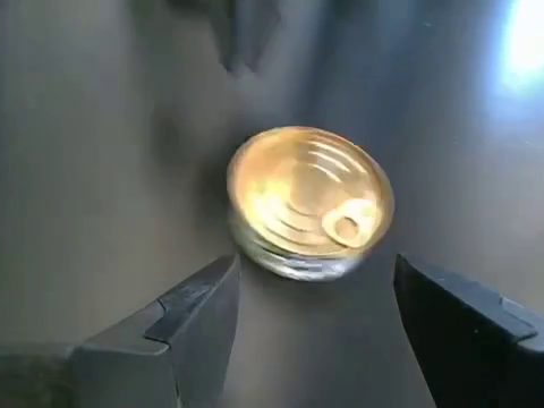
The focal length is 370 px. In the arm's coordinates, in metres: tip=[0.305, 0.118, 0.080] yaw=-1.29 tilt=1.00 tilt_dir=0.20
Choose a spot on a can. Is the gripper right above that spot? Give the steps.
Can: pixel (308, 203)
Going straight down, the gripper lands at: (288, 347)
Gap right in the picture ≈ 0.007 m
Gap up in the picture ≈ 0.065 m
Picture right, in the arm's axes = (cos(yaw), sin(yaw)) = (cos(-1.29), sin(-1.29)) = (0.277, -0.961)
Picture up, in the arm's axes = (-sin(yaw), cos(yaw)) = (0.961, 0.277)
Move = gap right × picture right + gap up × picture up = 0.007 × (0.277, -0.961) + 0.065 × (0.961, 0.277) = (0.064, 0.011) m
Target = tip + move = (0.305, 0.118) + (0.064, 0.011) = (0.369, 0.129) m
Length of the move = √(0.064² + 0.011²) = 0.065 m
Lined up (within 0.02 m)? 0.065 ≥ 0.02, so no
